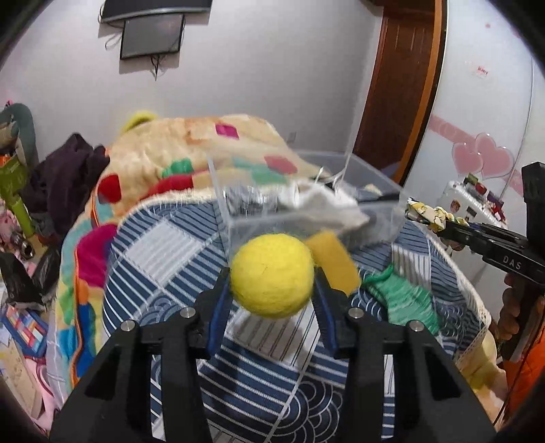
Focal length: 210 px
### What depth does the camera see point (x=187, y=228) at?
Around 9.6 inches.

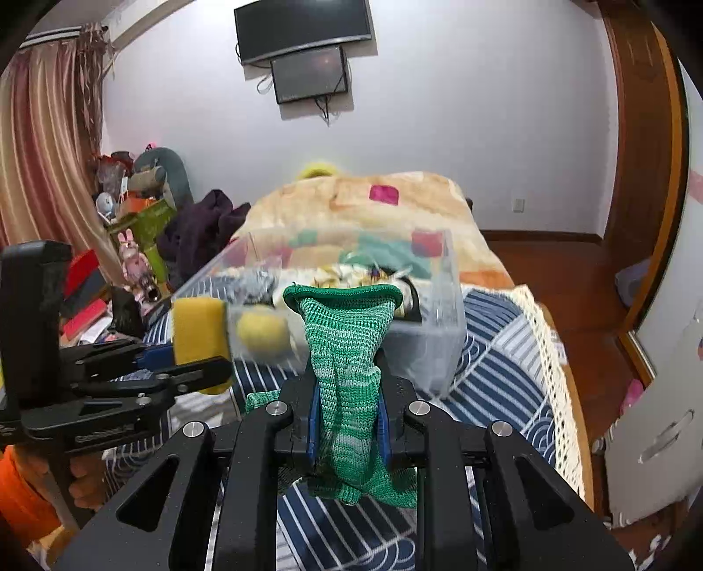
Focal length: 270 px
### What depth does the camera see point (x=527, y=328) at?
Around 8.9 inches.

